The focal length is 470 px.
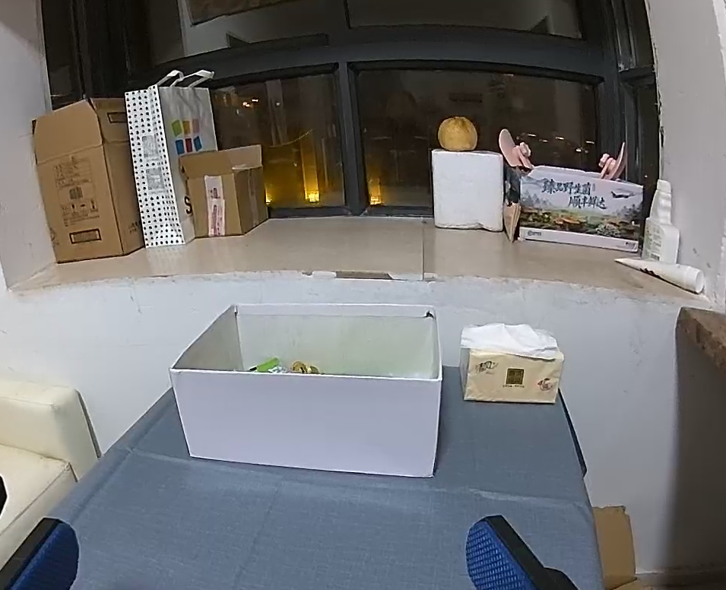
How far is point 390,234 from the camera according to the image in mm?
1025

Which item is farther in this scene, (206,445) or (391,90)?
(391,90)

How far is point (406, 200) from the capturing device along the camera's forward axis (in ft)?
4.177

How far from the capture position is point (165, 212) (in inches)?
40.73

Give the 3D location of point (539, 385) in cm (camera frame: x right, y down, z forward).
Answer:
(24.3, 11.1, 59.7)

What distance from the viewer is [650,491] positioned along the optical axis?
2.621 feet

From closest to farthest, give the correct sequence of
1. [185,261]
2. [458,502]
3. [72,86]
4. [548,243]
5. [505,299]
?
[458,502]
[505,299]
[185,261]
[548,243]
[72,86]

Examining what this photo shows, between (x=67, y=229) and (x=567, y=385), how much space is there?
115.3cm

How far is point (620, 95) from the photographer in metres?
1.031

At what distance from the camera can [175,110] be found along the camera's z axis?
3.339 ft

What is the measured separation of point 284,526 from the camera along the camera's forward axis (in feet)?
1.322

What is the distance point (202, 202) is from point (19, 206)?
0.459 metres

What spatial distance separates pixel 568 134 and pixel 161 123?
102.2 centimetres

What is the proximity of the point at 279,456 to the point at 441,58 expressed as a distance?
3.427ft

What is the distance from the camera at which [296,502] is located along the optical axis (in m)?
0.436

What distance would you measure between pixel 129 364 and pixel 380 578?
0.732 metres

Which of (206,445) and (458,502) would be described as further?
(206,445)

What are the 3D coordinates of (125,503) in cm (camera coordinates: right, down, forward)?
(-25.1, 21.9, 41.6)

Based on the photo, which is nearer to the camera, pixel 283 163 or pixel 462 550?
pixel 462 550

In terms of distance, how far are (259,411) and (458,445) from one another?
238 mm

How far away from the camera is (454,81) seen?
1147 millimetres

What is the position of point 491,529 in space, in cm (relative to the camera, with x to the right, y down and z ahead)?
(3.5, 5.6, 10.4)

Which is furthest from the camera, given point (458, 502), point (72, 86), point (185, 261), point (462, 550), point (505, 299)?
point (72, 86)
